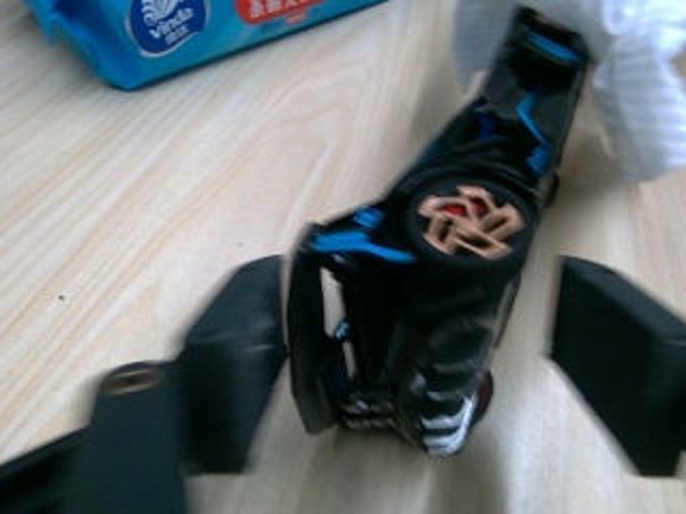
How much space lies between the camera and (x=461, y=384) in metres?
0.082

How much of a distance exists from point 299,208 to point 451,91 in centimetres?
10.5

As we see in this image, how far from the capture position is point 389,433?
0.121 m

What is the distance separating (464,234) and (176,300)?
10.6cm

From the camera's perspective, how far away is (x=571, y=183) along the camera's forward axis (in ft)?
0.596

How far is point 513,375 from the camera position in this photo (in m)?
0.131

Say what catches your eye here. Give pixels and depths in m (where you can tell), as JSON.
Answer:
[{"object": "copper-coloured wheel", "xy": [468, 219]}, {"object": "car", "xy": [440, 279], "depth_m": 0.071}]

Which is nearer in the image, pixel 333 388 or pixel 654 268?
pixel 333 388

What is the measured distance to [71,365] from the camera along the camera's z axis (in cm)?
13.4

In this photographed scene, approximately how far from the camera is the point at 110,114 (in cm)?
20.6

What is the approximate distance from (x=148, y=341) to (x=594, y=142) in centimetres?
19.3

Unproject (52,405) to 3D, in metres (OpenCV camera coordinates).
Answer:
(-0.076, 0.039, 0.127)

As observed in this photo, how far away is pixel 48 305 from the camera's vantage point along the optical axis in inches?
5.77

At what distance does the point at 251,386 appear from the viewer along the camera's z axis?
0.235ft

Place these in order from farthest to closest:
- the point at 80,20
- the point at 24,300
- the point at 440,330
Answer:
1. the point at 80,20
2. the point at 24,300
3. the point at 440,330

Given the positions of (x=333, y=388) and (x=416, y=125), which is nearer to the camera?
(x=333, y=388)

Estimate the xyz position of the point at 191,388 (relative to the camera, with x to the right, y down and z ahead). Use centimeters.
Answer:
(-2.1, 1.9, 6.7)
